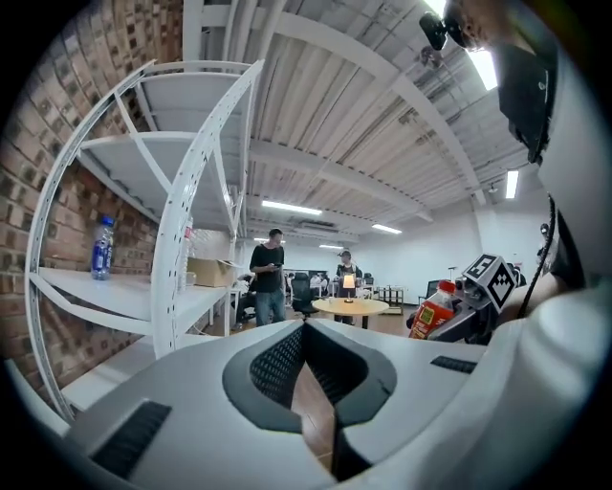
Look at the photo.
In camera coordinates, pixel (294, 152) has a depth of 6.4 ft.
Pixel (416, 232) sits 13.4 ft from the camera.
Between pixel (238, 115) and pixel (423, 224), the nearer to the camera turns out to be pixel (238, 115).
Pixel (437, 271) has a depth from the camera of 11.1 ft.
